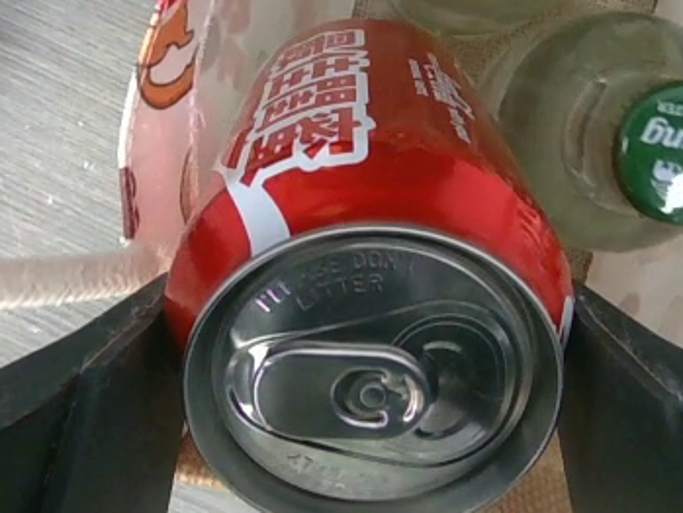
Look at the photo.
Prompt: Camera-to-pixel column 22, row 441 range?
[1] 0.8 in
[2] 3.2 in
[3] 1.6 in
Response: 2

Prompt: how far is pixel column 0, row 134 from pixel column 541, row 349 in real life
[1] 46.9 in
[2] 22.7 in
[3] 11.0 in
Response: 3

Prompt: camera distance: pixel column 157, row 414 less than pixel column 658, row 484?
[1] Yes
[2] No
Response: 2

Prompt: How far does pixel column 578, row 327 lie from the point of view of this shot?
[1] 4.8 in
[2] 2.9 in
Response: 1

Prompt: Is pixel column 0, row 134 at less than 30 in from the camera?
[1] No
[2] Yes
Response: 2

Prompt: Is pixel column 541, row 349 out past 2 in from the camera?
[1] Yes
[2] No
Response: 1

